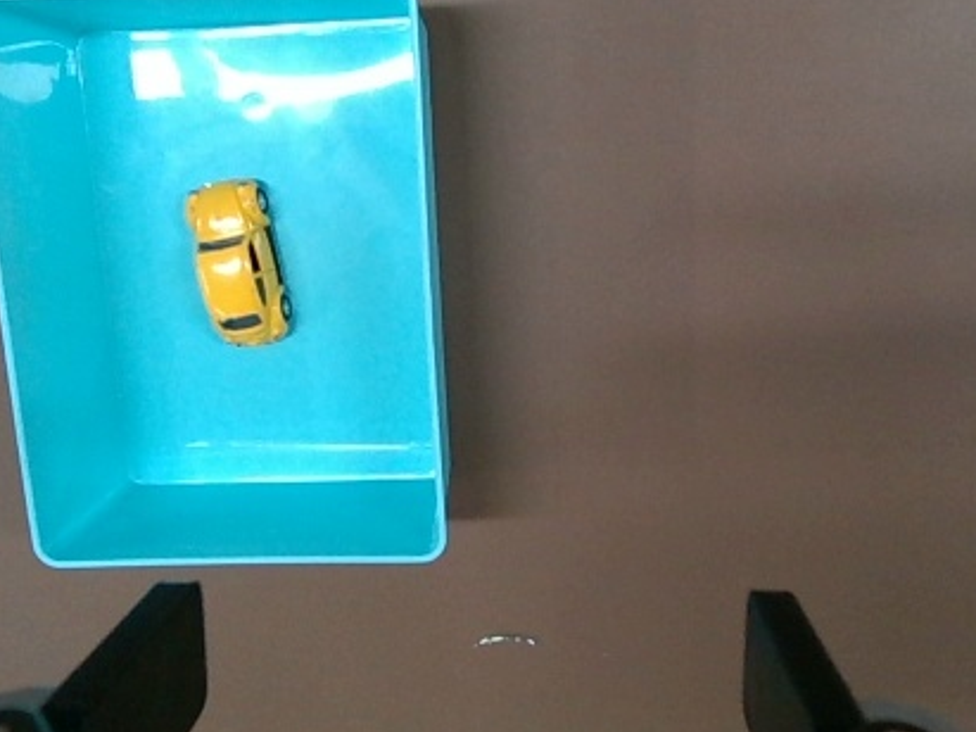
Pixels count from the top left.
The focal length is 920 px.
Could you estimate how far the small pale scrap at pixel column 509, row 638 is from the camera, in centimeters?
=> 64 cm from the camera.
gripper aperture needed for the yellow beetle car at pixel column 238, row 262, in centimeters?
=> It's about 5 cm across.
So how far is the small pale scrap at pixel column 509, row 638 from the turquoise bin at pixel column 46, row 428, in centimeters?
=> I'd say 33 cm.
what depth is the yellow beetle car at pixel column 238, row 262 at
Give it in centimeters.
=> Close to 57 cm.
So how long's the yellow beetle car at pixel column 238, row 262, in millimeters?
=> Roughly 102 mm at its longest.
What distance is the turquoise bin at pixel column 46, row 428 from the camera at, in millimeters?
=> I'd estimate 538 mm.
